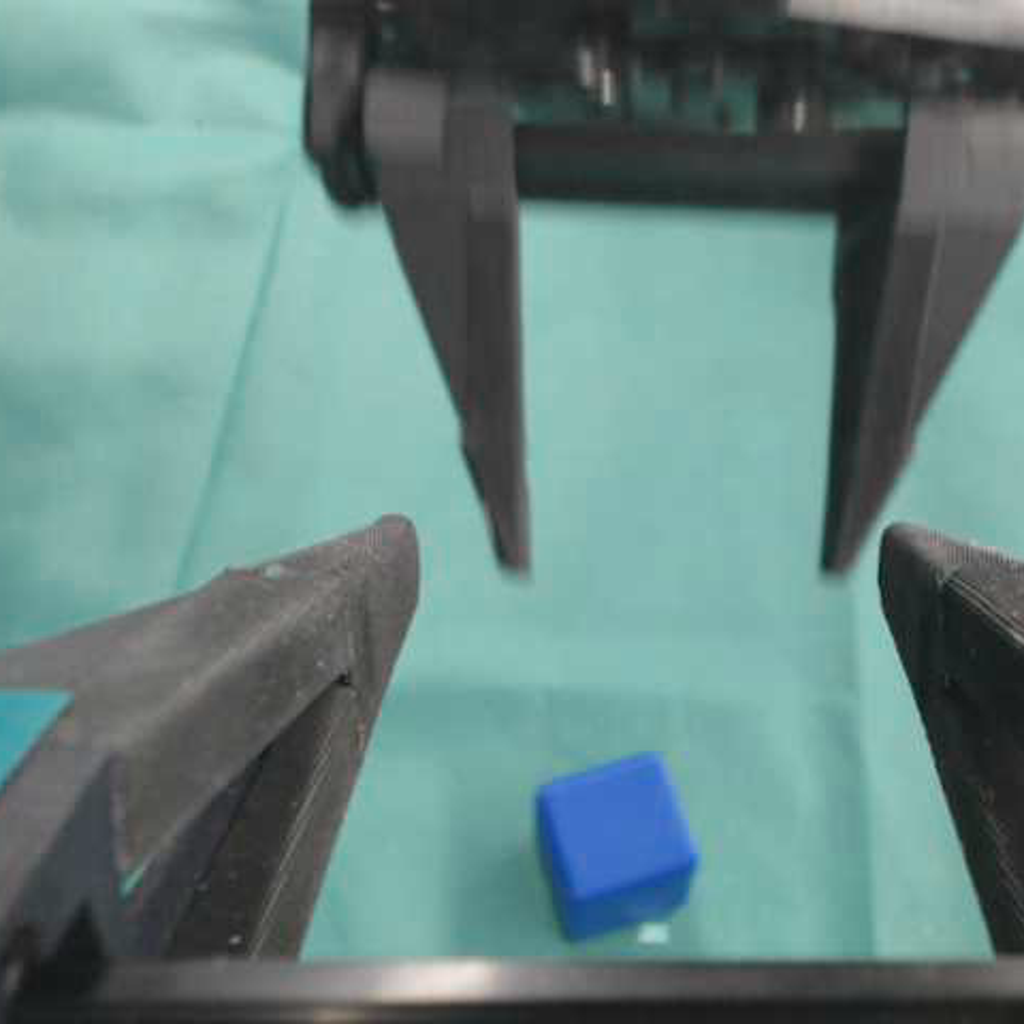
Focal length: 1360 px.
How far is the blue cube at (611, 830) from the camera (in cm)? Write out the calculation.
Actual size ≈ 5.0 cm
Edges: (593, 771), (639, 923)
Size in pixels = sqrt((639 - 593)^2 + (923 - 771)^2) = 159 px
Distance = focal length * actual size / size in pixels = 1360 * 5.0 / 159 = 42.8 cm
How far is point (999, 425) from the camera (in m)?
0.548
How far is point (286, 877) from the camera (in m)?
0.127
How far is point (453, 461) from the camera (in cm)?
52.1
